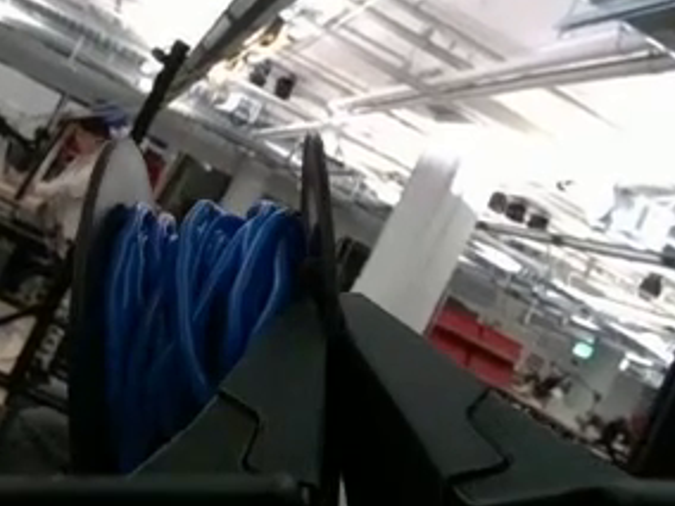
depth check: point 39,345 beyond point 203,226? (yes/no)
Yes.
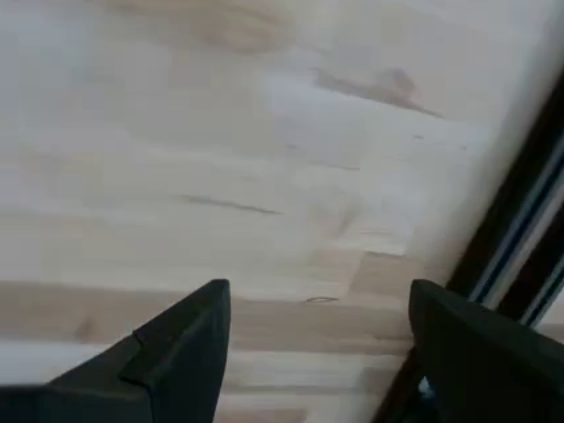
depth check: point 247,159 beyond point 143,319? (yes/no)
No.
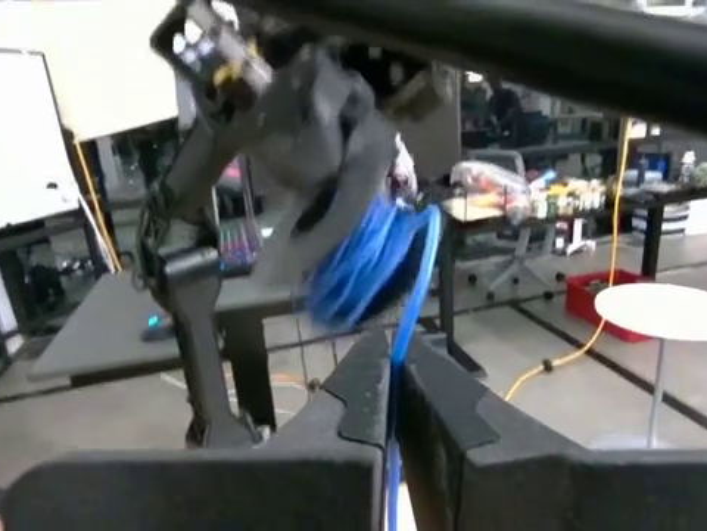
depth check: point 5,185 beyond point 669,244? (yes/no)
No.
